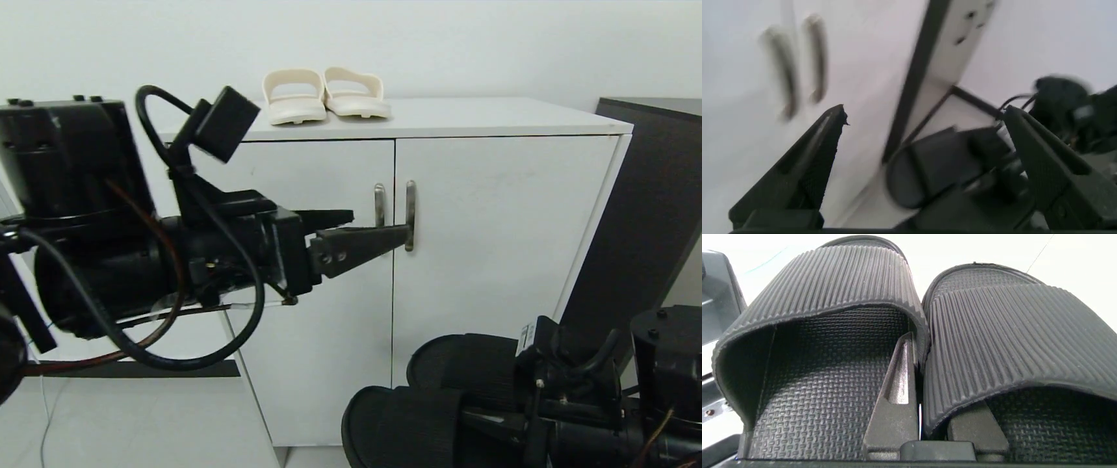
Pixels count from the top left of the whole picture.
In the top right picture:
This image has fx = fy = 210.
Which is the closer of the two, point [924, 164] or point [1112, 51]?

Point [924, 164] is in front.

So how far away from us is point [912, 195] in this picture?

It's about 11.7in away.

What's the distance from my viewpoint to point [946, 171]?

Its depth is about 11.8in.

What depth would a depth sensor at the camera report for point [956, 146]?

12.5in, roughly.

